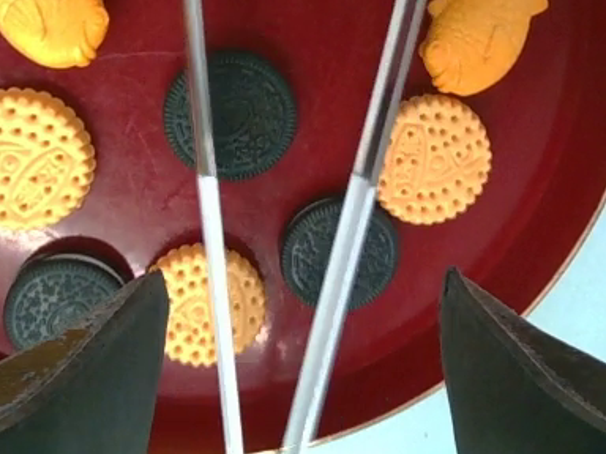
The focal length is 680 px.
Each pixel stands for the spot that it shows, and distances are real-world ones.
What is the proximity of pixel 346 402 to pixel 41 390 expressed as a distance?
0.203 meters

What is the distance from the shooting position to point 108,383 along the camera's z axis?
4.13 inches

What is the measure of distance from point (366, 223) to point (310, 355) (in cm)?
6.1

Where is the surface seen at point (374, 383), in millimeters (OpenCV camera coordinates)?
(29, 64, 278)

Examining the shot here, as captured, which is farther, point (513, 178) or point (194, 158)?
point (513, 178)

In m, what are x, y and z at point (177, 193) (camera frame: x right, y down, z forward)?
(-0.046, -0.012, 0.248)

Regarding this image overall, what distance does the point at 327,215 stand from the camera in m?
0.249

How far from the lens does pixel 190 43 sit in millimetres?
227

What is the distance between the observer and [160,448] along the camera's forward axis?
0.860ft

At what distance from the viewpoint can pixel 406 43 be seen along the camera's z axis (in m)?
0.240

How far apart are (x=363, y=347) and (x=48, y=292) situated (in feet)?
0.411

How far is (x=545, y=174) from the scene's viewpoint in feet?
0.885

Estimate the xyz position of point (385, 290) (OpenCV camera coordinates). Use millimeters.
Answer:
(33, 26, 274)

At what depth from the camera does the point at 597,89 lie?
25.3 centimetres

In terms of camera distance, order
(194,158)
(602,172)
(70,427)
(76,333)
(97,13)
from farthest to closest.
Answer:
1. (602,172)
2. (194,158)
3. (97,13)
4. (76,333)
5. (70,427)

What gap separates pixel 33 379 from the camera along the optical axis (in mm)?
90

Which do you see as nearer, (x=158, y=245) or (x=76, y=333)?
(x=76, y=333)

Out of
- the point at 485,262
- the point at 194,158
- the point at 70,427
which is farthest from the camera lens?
the point at 485,262

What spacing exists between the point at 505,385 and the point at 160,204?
173mm

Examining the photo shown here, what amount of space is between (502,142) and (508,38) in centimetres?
4.4

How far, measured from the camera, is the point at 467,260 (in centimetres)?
27.7

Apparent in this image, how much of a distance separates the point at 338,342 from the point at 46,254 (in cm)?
11.7

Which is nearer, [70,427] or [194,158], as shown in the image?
[70,427]
